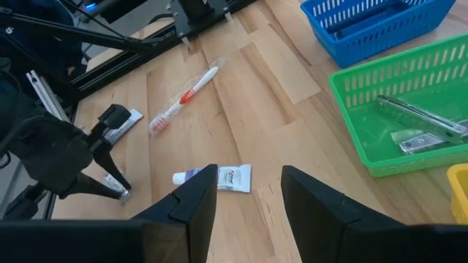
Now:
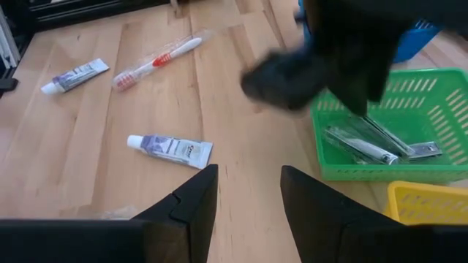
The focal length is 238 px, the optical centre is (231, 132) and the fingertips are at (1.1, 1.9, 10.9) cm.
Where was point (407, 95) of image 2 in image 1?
[444, 67]
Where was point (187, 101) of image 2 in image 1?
[218, 128]
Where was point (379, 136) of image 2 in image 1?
[420, 120]
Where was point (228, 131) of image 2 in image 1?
[263, 149]
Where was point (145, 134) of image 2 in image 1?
[187, 170]
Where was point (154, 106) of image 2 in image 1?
[189, 141]
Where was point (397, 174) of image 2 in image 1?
[452, 157]
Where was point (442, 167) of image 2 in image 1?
out of view
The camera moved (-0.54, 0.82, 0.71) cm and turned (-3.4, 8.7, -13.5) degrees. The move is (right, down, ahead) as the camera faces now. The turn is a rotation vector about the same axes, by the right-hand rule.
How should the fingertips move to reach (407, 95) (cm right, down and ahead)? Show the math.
Same point in image 1: (444, 67)
Lens distortion: small
Corrected for the turn = (444, 67) rotated by (3.4, -8.7, 13.5) degrees = (398, 103)
Parallax in x = 398 − 407 = -9 px, too small to triangulate
Estimated depth ≈ 26.2 cm
Right of the camera ≈ 19.6 cm
Down from the camera ≈ -4.2 cm
Offset = (right, down, depth) − fingertips = (19.6, -4.2, 26.2) − (1.1, 1.9, 10.9) = (18.5, -6.1, 15.3) cm
Would the fingertips close on that exact spot? no
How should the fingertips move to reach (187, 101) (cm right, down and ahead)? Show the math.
Same point in image 1: (218, 128)
Lens distortion: small
Corrected for the turn = (218, 128) rotated by (3.4, -8.7, 13.5) degrees = (184, 106)
Parallax in y = 106 − 101 = 5 px, too small to triangulate
Estimated depth ≈ 33.6 cm
Right of the camera = (x − centre x) × depth / focal length = (187 − 231) × 33.6 / 238 = -6.2 cm
Down from the camera = (y − centre y) × depth / focal length = (101 − 132) × 33.6 / 238 = -4.4 cm
Offset = (right, down, depth) − fingertips = (-6.2, -4.4, 33.6) − (1.1, 1.9, 10.9) = (-7.3, -6.3, 22.7) cm
Would the fingertips close on that exact spot? no
